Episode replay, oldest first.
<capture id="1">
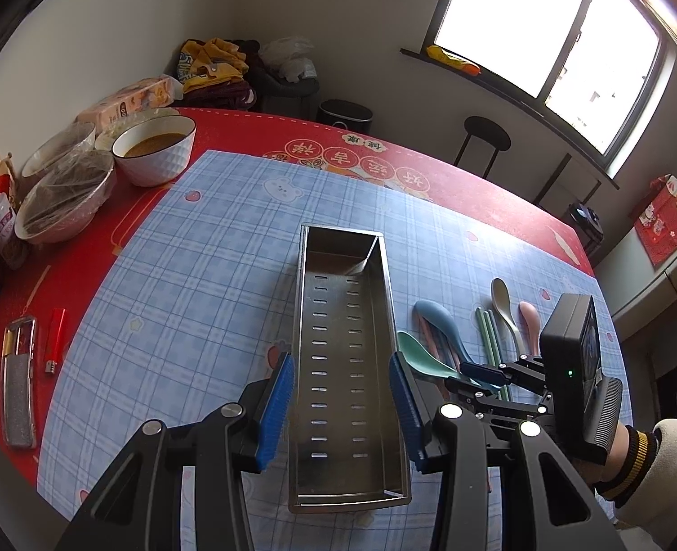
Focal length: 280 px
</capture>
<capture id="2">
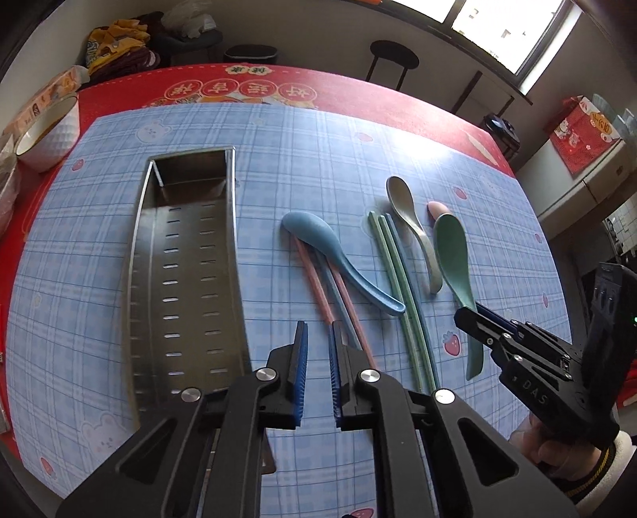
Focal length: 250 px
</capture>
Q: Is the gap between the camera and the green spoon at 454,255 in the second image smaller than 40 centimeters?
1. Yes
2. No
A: 1. Yes
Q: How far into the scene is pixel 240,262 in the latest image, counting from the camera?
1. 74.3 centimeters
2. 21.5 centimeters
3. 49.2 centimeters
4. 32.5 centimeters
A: 2. 21.5 centimeters
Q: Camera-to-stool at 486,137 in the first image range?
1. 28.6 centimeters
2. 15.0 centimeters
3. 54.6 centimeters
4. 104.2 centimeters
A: 4. 104.2 centimeters
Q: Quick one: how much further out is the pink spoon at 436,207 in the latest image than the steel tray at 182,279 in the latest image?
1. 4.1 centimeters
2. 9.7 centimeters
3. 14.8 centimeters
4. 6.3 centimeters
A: 2. 9.7 centimeters
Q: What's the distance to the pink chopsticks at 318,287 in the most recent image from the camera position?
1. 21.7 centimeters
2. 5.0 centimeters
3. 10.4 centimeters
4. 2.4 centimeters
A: 1. 21.7 centimeters
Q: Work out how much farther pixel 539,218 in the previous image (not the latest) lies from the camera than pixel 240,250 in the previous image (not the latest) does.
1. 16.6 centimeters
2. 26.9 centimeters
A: 2. 26.9 centimeters
